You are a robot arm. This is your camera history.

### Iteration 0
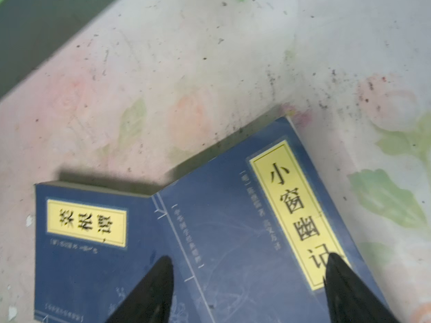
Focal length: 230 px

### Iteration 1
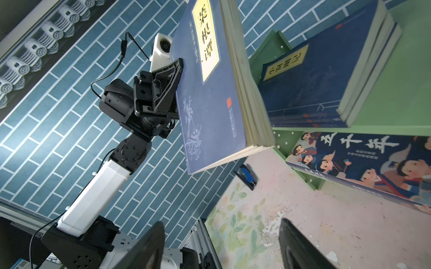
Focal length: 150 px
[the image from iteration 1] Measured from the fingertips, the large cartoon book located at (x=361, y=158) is 0.28 meters away.
